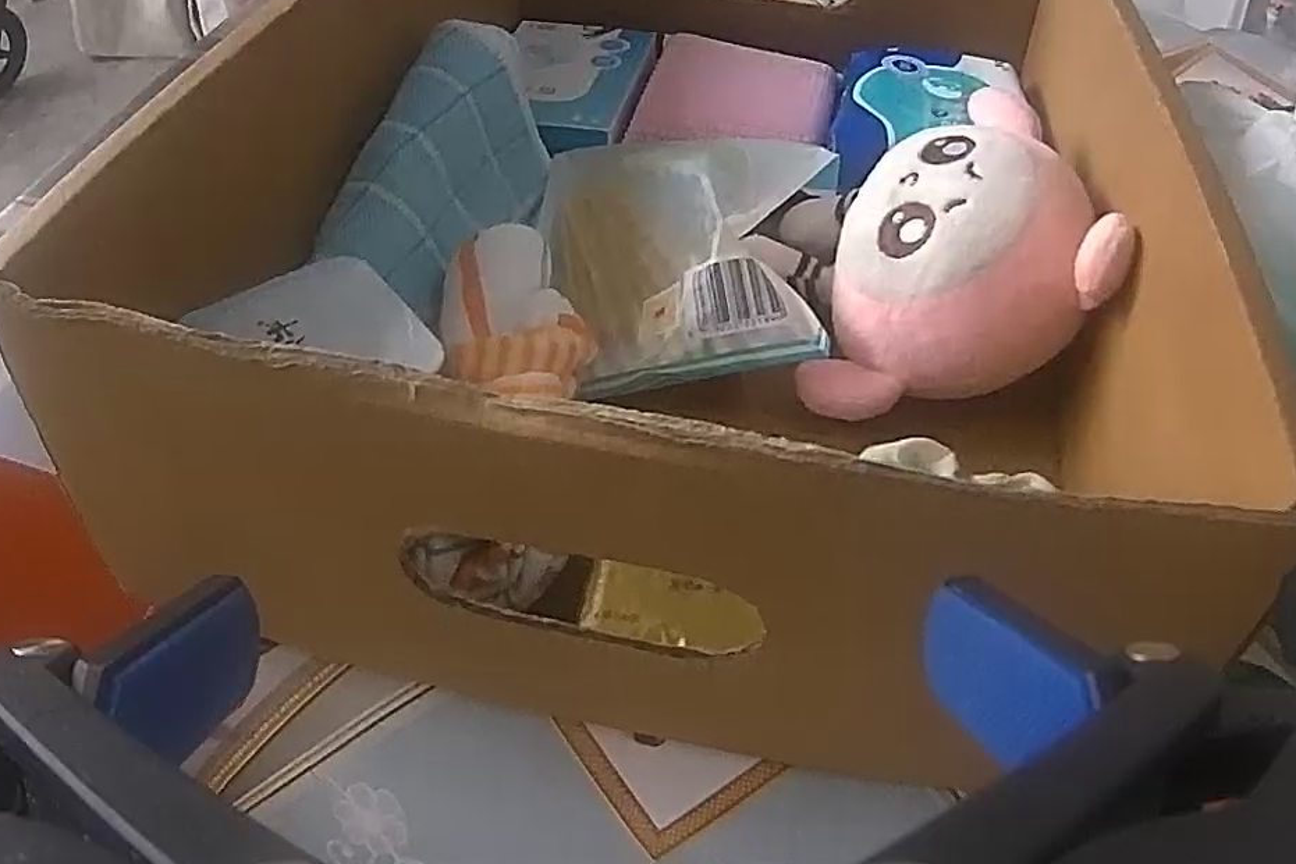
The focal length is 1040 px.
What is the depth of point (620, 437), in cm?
17.6
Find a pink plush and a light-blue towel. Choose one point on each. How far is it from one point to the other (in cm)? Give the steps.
Pink plush: pixel (973, 245), depth ≈ 28.4 cm
Light-blue towel: pixel (455, 163), depth ≈ 35.8 cm
Difference in the image plane ≈ 16.1 cm
Depth difference = 35.8 - 28.4 = 7.4 cm
Distance = √(difference in the image plane² + depth difference²) = √(16.1² + 7.4²) = 17.7 cm
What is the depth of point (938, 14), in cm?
46.9
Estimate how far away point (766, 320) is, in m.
0.30
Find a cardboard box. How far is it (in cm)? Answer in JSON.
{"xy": [286, 472], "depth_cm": 20.9}
